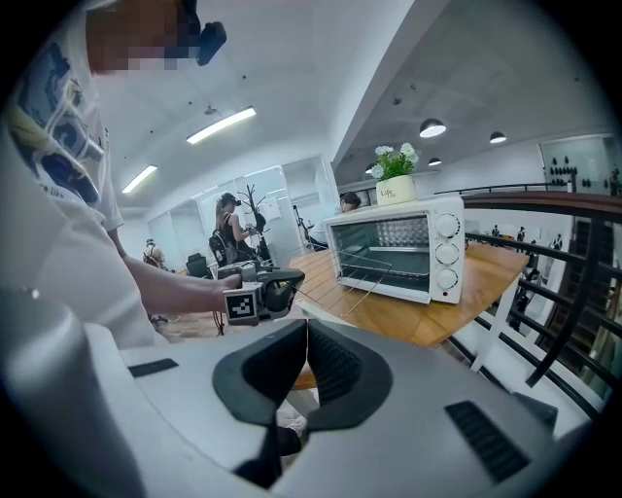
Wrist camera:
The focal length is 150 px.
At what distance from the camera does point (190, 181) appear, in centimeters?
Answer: 287.8 centimeters
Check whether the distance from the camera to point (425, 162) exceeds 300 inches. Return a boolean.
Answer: false
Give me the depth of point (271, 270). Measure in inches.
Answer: 12.6 inches
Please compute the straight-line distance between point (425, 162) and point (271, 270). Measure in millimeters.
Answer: 6358 millimeters
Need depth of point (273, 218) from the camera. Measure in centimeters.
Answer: 323.3 centimeters
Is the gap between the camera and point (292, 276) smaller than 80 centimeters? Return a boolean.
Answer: true
